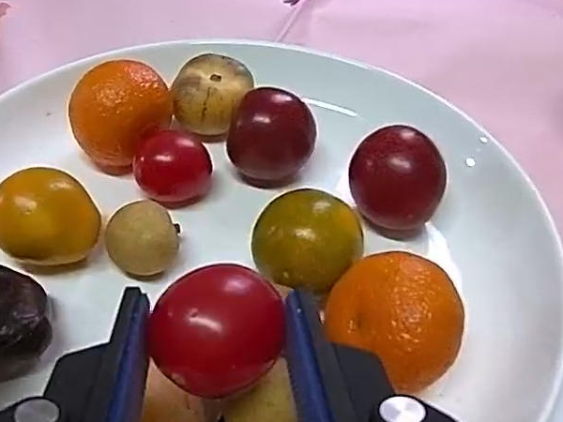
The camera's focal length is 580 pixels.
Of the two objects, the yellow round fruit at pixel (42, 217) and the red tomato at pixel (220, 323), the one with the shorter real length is the red tomato.
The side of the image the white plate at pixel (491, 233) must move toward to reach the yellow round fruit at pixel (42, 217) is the left.
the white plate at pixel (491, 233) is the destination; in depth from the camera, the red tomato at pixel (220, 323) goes farther
